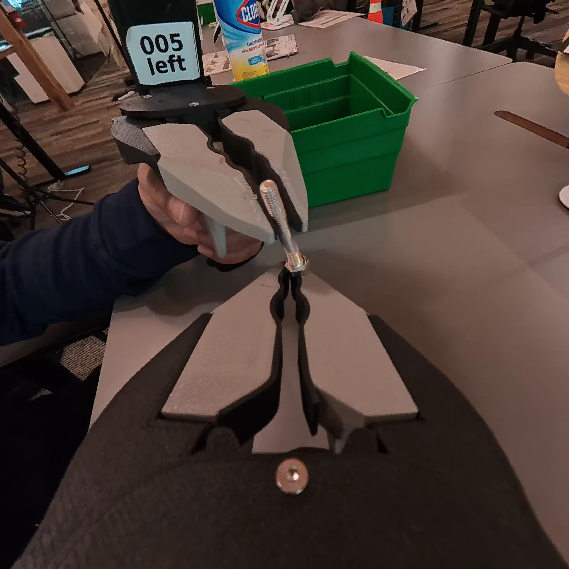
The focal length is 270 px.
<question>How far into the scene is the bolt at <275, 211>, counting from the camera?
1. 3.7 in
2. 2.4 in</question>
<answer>1</answer>
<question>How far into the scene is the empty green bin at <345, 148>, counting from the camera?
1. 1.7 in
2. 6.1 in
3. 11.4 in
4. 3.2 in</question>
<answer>3</answer>
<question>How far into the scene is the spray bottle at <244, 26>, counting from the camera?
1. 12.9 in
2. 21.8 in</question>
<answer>2</answer>
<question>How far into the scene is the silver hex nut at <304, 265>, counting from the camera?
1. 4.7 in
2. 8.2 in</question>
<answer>1</answer>
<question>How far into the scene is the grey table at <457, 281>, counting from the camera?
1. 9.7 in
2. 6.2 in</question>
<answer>1</answer>
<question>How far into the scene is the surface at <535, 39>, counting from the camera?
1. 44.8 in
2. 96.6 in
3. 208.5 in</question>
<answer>2</answer>
